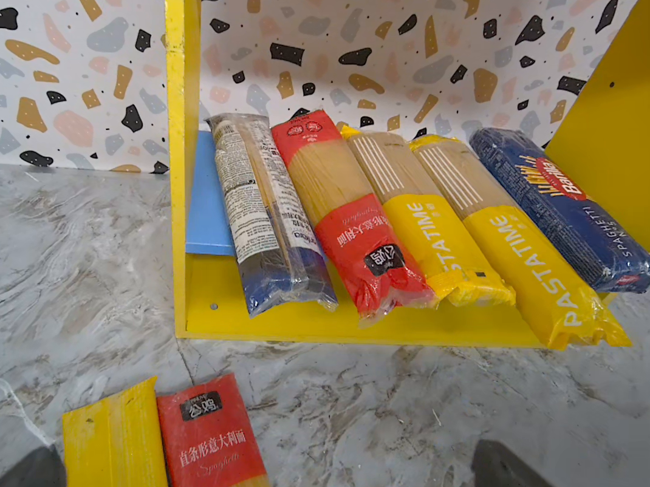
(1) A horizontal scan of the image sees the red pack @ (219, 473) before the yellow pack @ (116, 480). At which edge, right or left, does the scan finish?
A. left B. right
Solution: A
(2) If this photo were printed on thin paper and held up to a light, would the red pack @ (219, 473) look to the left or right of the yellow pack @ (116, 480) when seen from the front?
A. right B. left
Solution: A
